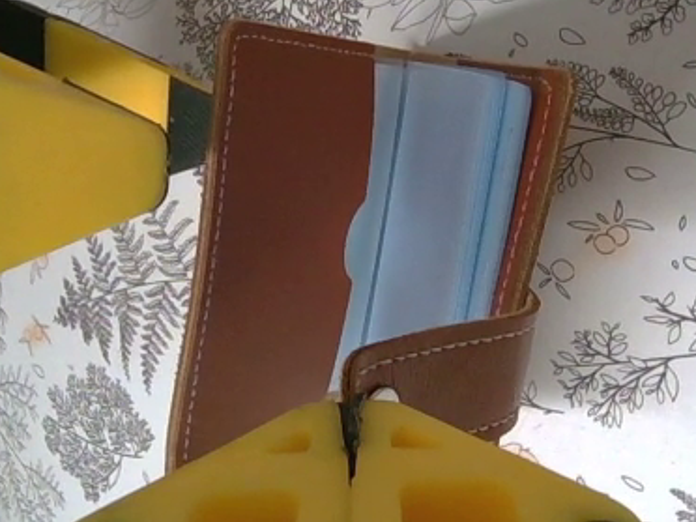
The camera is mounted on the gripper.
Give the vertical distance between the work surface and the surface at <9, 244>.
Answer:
120 mm
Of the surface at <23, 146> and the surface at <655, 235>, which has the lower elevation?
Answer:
the surface at <655, 235>
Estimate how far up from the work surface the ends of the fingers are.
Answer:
105 mm
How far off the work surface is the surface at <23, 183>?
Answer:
118 mm
